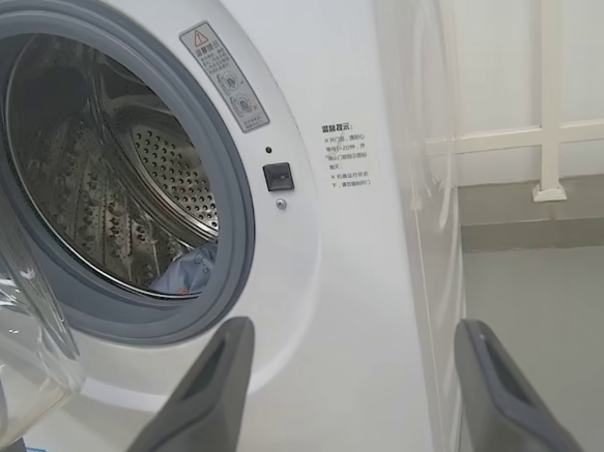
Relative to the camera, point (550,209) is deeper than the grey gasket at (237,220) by 0.616 m.
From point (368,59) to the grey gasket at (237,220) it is 0.172 m.
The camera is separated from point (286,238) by 0.416 m.
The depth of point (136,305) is 0.572 m.
